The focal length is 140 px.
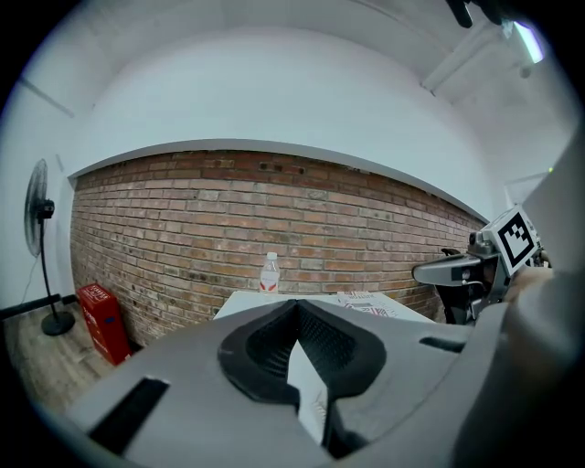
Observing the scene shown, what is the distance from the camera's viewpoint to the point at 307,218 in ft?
2.21

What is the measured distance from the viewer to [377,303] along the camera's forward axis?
1.626 ft

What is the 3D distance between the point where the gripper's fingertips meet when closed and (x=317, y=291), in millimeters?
621

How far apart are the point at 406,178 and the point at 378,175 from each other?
6.52 inches

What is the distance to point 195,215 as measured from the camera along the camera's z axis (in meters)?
0.61

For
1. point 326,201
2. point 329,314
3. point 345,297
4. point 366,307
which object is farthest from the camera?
point 326,201

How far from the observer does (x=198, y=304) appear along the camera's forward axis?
59.9 cm

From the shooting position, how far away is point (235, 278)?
0.62 metres

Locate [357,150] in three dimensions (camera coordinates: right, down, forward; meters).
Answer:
(0.304, -0.392, 0.562)

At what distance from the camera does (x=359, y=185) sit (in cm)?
71.0

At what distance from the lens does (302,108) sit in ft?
1.77

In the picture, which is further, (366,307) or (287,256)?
(287,256)

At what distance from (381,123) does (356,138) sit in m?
0.25

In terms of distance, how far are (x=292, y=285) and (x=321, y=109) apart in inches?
35.48

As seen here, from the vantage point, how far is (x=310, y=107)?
54.3cm

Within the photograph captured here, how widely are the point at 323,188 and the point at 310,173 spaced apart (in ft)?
0.34

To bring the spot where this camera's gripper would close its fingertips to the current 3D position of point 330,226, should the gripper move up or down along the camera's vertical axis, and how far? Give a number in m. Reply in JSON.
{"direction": "up", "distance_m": 0.089}

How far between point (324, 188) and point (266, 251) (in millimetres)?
434

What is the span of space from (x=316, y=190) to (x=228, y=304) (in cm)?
65.7

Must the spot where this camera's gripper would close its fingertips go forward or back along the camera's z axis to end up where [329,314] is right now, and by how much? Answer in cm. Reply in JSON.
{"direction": "back", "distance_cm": 2.5}

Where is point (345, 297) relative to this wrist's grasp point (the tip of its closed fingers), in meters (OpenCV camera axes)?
(0.231, 0.240, 0.462)

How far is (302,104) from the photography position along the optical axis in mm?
539

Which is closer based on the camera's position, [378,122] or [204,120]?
[204,120]

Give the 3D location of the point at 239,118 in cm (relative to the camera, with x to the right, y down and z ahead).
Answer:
(-24.7, -53.1, 50.5)

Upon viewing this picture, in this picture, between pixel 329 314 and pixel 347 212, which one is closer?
pixel 329 314

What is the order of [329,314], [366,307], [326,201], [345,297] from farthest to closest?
[326,201] > [345,297] > [366,307] > [329,314]

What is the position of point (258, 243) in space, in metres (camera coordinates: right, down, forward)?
(-0.167, 0.050, 0.642)
